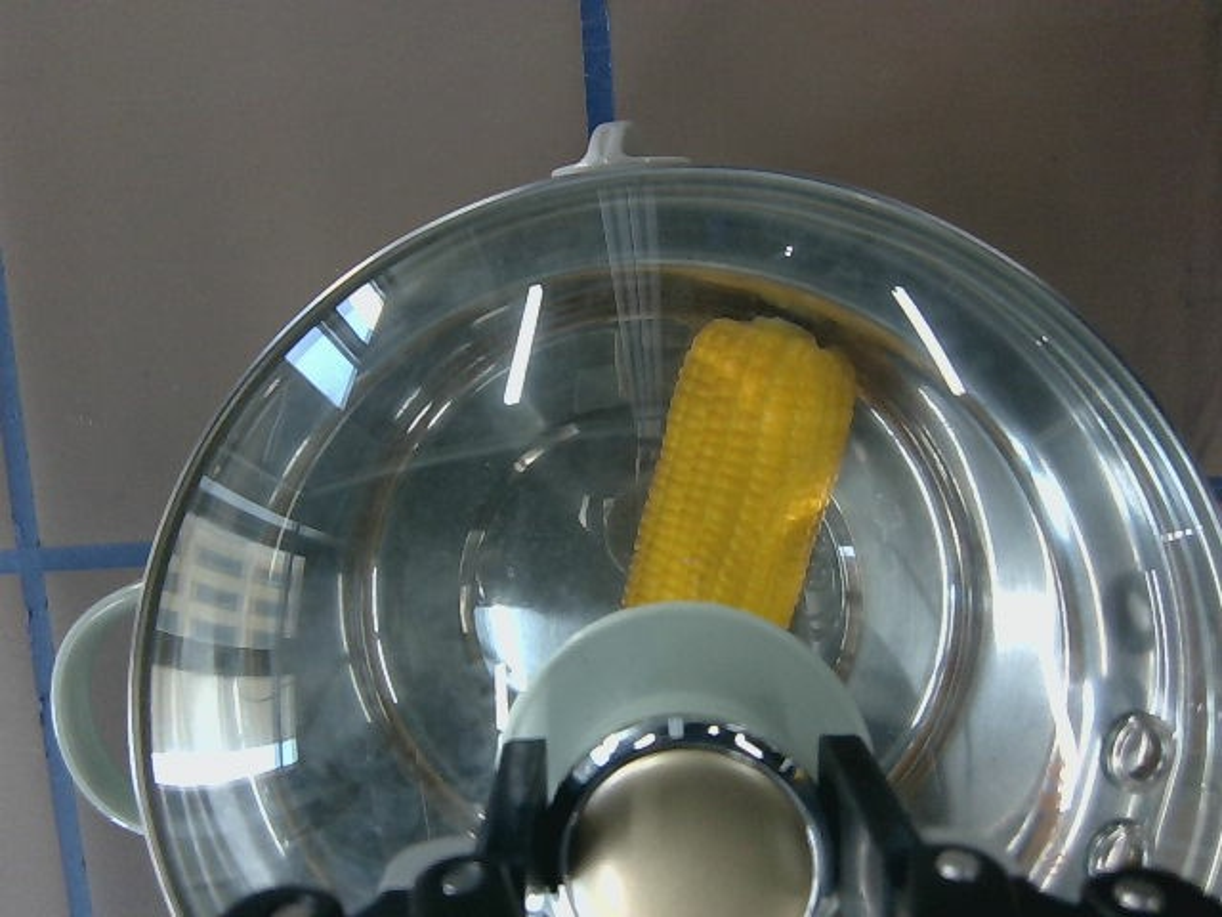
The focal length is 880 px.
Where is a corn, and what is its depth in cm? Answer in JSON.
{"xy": [760, 405], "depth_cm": 23.5}
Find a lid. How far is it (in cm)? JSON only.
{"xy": [405, 511], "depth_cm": 26.5}
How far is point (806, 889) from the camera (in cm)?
13.2
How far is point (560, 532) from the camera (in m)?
0.298
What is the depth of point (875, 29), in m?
0.310
